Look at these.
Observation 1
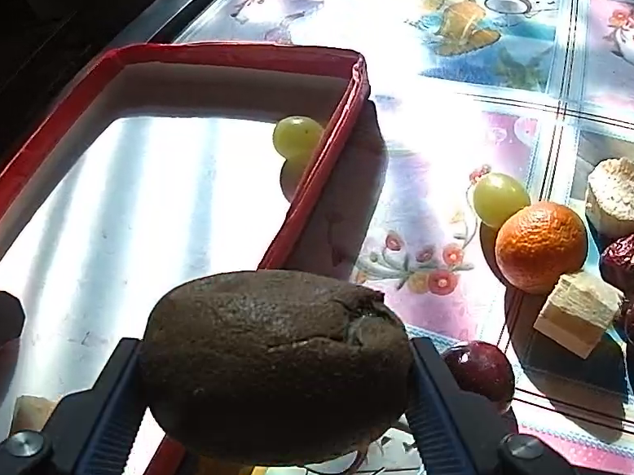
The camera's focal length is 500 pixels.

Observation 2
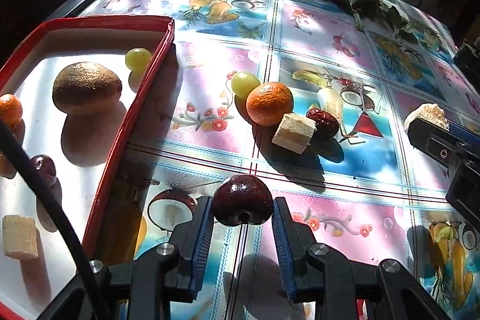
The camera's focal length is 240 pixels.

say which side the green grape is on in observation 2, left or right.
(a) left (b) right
a
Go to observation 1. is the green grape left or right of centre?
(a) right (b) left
a
